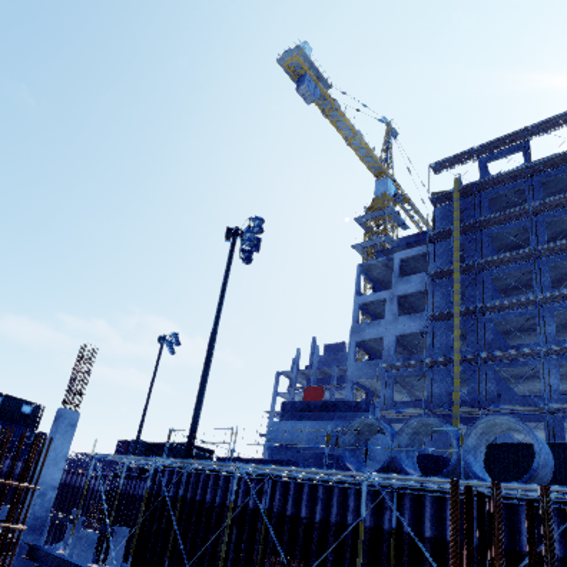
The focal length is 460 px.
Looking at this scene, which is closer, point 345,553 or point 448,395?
point 345,553

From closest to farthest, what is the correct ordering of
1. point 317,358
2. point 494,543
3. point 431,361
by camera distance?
point 494,543
point 431,361
point 317,358

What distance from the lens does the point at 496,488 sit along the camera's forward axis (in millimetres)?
1628

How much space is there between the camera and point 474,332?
37.3 metres

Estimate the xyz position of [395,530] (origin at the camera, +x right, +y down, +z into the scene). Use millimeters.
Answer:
(2700, 6007, 10763)

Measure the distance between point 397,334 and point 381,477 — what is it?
32059 mm

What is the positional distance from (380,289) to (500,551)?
5044 cm

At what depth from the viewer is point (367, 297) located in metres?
45.6

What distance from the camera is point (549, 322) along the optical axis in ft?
112

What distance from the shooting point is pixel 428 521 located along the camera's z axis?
10321 mm

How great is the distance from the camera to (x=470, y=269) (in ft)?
129

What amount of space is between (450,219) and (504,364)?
1496cm

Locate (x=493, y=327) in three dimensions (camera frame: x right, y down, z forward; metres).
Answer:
(16.09, 3.61, 36.71)

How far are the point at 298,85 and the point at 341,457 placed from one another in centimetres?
5132

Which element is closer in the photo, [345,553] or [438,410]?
[345,553]

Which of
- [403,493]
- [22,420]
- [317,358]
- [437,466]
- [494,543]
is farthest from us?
[317,358]

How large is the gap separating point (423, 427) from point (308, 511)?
12.9ft

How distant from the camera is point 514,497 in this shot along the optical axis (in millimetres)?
9726

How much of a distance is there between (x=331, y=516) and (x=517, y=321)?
3085cm

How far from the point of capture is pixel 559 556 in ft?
28.5

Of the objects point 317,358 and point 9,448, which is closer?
point 9,448

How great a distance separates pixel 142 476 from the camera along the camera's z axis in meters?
30.2

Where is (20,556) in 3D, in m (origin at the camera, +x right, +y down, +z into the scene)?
(-7.87, 8.18, 12.38)
